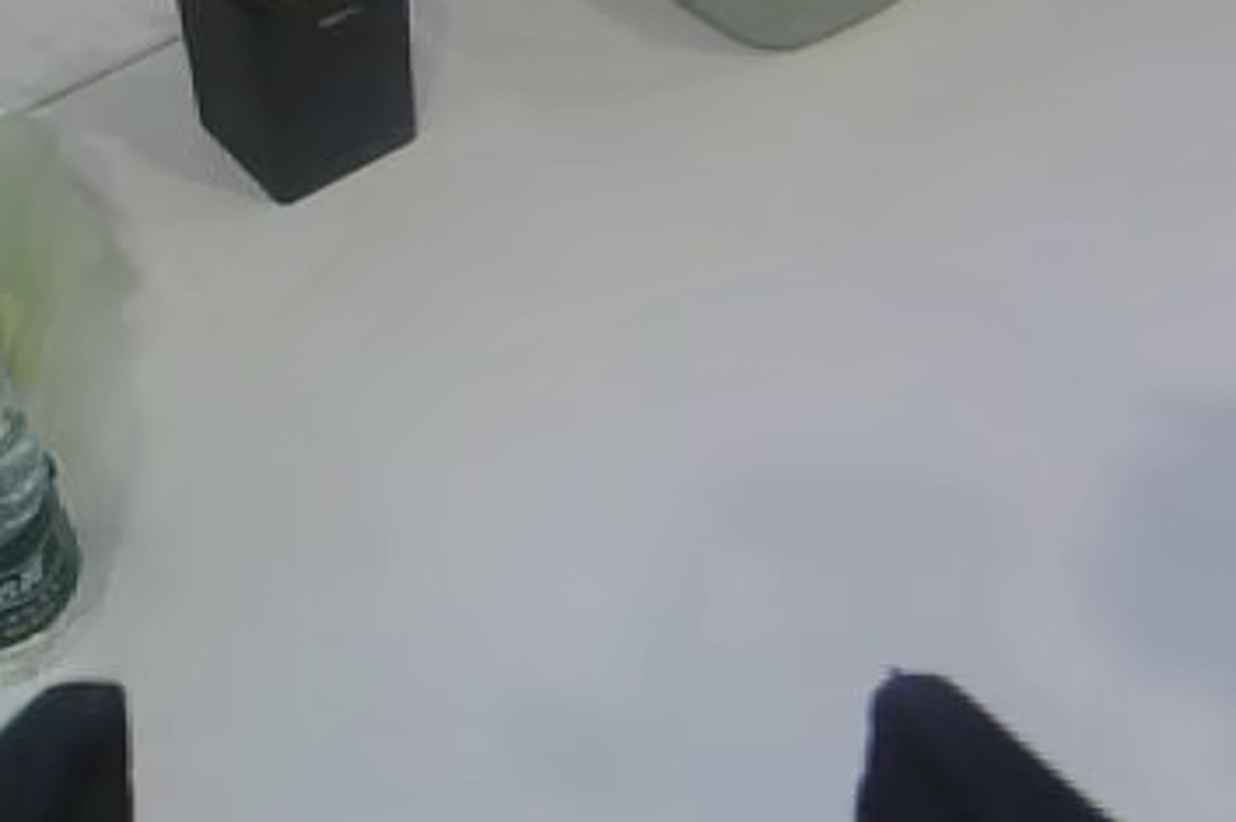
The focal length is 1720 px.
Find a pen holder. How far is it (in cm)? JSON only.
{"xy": [299, 75], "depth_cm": 69.9}
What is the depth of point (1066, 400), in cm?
66.4
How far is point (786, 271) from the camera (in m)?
0.711
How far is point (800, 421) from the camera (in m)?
0.660
